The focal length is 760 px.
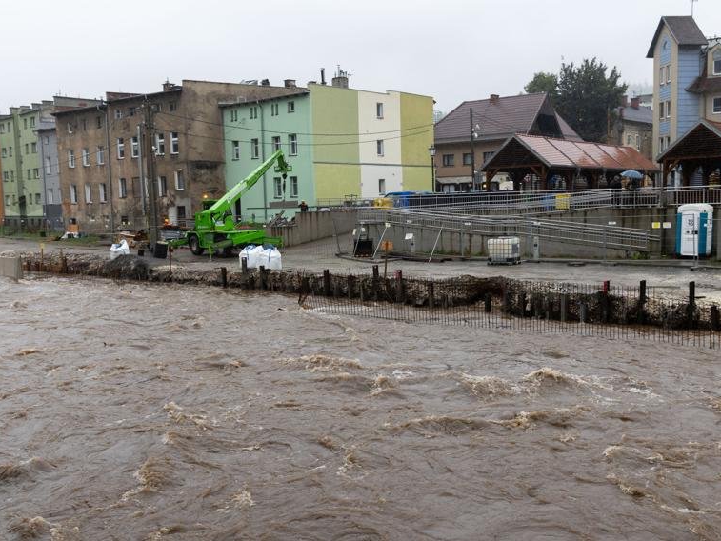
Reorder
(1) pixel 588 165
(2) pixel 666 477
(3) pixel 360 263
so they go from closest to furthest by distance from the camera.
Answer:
(2) pixel 666 477 < (3) pixel 360 263 < (1) pixel 588 165

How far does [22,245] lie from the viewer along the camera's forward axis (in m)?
59.0

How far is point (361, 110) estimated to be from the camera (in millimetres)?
54064

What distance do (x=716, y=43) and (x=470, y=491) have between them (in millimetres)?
48136

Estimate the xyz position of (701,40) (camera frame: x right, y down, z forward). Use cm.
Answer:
(2253, -1520, 4916)

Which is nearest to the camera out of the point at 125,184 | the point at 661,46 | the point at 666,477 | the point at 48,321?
the point at 666,477

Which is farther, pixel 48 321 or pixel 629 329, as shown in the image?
pixel 48 321

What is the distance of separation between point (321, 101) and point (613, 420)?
135 feet

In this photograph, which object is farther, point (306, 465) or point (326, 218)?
point (326, 218)

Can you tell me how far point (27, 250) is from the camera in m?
53.6

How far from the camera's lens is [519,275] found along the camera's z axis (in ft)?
91.5

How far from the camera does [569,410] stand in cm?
1367

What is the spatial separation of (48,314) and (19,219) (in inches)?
2310

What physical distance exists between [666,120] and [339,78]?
2351 centimetres

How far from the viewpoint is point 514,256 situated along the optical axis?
31847 mm

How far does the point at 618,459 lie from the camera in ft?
37.1

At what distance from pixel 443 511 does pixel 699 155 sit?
2777 cm

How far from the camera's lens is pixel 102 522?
390 inches

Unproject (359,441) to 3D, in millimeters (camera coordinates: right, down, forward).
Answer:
(-13, 2830, 12516)

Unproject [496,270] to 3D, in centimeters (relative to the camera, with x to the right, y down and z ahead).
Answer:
(549, -2, 3027)

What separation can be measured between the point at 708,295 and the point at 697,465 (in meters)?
12.4

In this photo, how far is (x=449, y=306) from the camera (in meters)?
24.7
